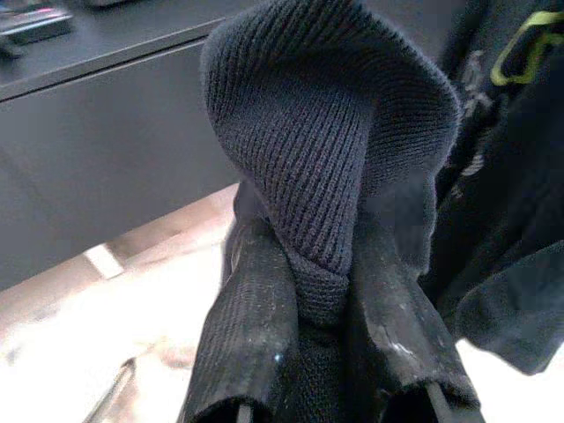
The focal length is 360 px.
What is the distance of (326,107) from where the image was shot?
0.216ft

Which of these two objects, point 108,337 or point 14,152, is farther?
point 108,337

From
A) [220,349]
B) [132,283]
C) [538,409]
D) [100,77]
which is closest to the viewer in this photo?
[220,349]

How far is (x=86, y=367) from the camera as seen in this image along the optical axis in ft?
2.388

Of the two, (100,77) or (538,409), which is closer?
(100,77)

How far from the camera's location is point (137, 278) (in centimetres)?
85.2

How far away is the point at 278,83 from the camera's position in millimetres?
65

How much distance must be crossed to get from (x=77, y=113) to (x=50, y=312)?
0.553 meters

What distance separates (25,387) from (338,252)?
909 mm

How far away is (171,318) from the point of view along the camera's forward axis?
2.588ft

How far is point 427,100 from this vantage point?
71 mm

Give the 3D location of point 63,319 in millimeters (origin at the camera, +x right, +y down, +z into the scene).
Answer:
(-503, 246, 796)

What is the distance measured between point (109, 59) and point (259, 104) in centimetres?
49.7

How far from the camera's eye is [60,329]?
0.782 m

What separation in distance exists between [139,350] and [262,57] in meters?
0.815

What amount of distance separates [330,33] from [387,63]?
1.3 cm

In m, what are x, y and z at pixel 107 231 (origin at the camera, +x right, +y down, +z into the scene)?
(-0.330, 0.039, 0.657)

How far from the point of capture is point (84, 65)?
457 mm

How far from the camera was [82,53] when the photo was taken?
0.466m

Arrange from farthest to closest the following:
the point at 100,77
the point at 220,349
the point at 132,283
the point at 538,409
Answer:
the point at 132,283 > the point at 538,409 > the point at 100,77 > the point at 220,349

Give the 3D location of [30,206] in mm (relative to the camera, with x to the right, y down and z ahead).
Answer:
(-390, -6, 538)

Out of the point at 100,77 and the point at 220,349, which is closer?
the point at 220,349

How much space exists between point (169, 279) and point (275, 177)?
0.847m
